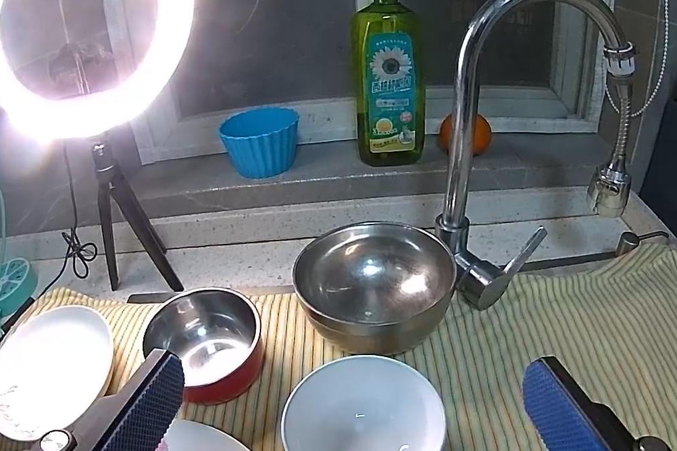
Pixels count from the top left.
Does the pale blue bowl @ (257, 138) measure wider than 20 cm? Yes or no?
No
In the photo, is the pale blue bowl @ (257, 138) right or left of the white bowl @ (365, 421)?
Left
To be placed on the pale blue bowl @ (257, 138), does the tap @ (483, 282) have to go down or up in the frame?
Up
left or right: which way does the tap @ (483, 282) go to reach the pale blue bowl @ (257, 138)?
Left
